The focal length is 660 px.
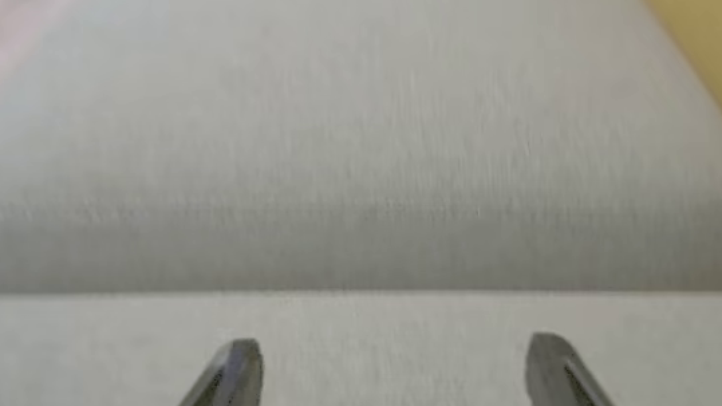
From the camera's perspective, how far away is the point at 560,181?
401mm

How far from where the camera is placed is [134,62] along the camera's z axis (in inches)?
19.31

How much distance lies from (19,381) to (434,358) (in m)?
0.15

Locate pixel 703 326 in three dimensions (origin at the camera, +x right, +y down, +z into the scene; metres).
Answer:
(0.148, 0.053, 0.275)

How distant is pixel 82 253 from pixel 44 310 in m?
0.13

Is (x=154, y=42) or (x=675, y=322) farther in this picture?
(x=154, y=42)

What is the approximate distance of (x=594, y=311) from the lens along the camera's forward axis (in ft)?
0.95

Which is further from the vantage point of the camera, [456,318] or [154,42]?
[154,42]

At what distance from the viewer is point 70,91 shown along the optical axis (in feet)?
1.53

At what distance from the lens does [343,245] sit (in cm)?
39.9

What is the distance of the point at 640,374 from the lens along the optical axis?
0.24m

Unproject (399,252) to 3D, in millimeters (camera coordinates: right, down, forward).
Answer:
(24, 30, 398)

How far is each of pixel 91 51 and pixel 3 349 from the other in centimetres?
31.3

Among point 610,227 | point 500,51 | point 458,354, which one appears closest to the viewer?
point 458,354

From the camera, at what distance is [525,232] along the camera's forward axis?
1.294 ft

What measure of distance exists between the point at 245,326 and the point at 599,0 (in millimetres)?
482

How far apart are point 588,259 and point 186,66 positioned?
29.9 centimetres

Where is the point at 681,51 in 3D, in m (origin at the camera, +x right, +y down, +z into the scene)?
(0.287, -0.134, 0.606)

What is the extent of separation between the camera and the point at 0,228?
16.09 inches

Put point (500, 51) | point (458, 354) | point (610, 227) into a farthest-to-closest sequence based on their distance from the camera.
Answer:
point (500, 51) → point (610, 227) → point (458, 354)

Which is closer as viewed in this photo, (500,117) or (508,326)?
(508,326)

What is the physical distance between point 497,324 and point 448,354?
32 millimetres

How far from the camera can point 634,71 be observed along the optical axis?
49.7 centimetres
